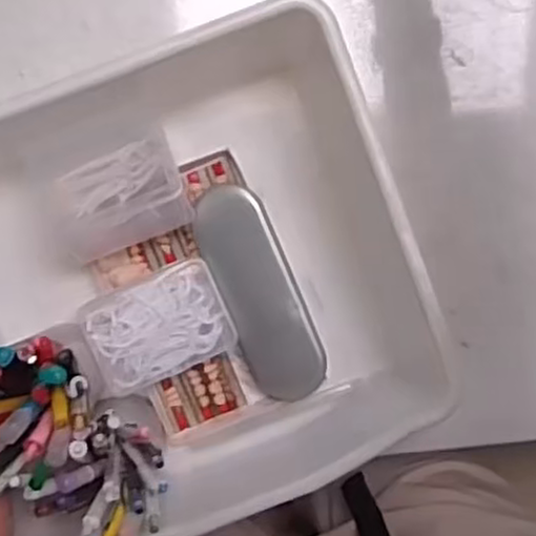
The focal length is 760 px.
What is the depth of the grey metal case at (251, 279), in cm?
59.1
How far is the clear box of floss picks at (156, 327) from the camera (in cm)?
59.2
